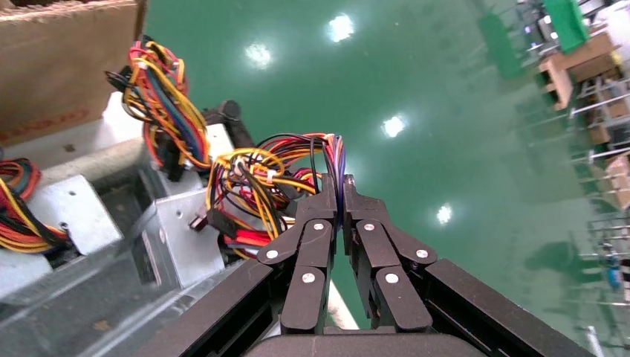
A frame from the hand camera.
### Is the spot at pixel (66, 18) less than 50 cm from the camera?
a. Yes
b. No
a

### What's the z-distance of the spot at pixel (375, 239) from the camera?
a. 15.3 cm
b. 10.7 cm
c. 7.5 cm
b

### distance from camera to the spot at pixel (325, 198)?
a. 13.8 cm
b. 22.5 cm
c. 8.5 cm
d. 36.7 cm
a

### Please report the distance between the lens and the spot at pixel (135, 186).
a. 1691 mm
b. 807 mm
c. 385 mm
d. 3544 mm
c

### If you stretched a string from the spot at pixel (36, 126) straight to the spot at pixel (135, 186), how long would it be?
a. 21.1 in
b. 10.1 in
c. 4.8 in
c

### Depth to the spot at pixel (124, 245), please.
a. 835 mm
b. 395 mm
b

